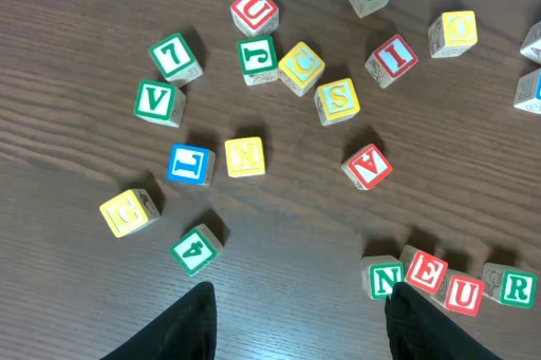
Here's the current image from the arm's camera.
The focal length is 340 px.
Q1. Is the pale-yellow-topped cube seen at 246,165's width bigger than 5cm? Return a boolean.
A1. False

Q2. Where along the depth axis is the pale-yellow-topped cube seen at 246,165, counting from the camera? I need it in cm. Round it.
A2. 28cm

